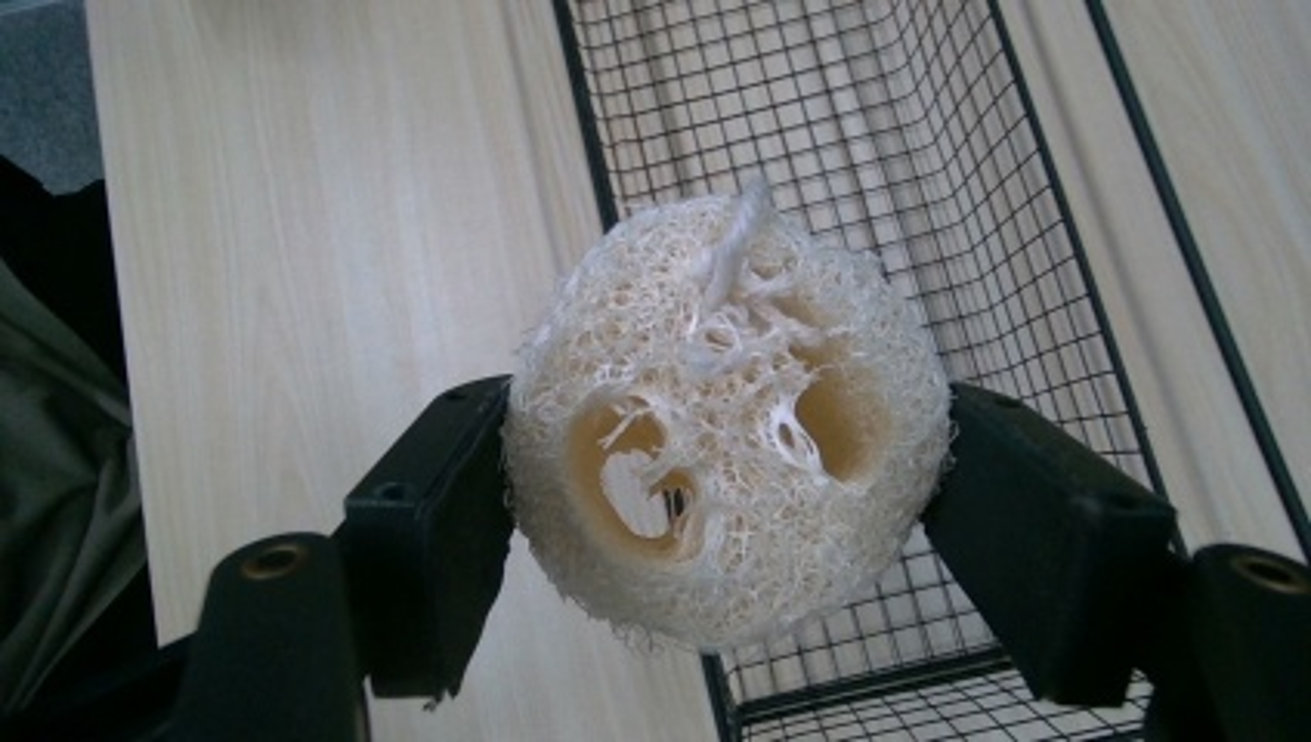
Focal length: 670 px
From the image, the width of the loofah sponge is estimated at 5.1cm.
